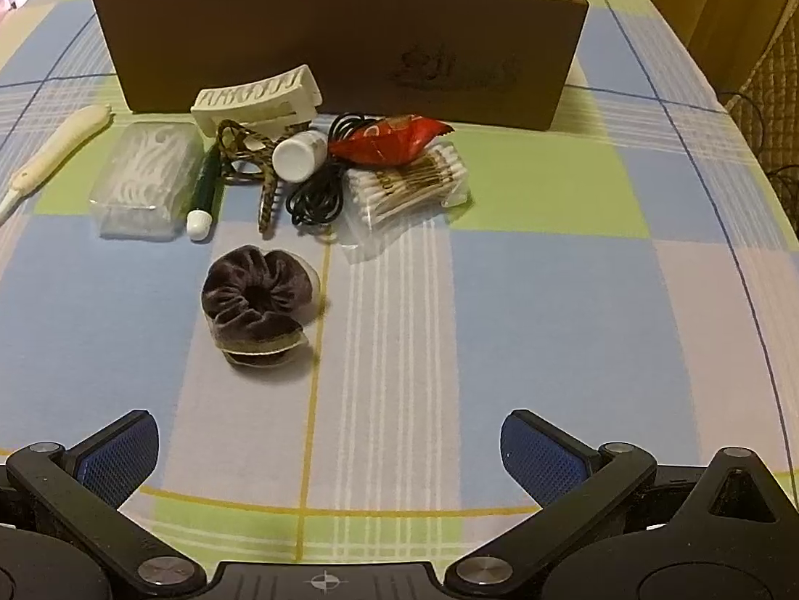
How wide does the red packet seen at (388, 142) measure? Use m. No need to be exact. roughly 0.03 m
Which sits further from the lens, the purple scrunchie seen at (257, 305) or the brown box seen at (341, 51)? The brown box sits farther back.
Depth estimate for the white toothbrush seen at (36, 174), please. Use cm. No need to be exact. I'd estimate 37 cm.
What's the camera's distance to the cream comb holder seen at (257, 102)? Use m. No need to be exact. I'd estimate 0.34 m.
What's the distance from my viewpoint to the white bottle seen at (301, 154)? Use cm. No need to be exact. Roughly 32 cm.
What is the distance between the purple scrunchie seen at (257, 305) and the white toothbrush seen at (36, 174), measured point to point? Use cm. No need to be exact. Looks like 23 cm.
